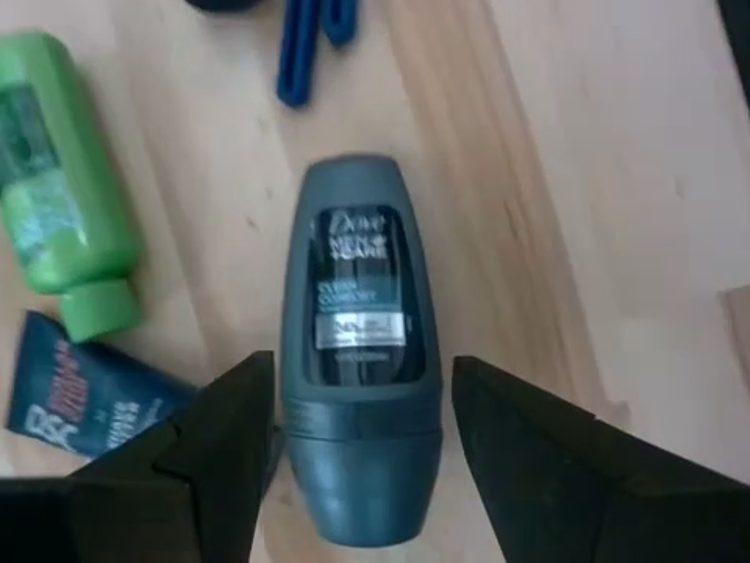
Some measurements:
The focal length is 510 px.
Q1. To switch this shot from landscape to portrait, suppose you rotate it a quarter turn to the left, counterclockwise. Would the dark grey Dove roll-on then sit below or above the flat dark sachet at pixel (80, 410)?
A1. above

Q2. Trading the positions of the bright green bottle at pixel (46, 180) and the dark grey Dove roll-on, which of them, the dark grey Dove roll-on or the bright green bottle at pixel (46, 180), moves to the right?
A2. the bright green bottle

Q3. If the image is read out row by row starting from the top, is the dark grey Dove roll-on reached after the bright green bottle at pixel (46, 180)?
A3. yes

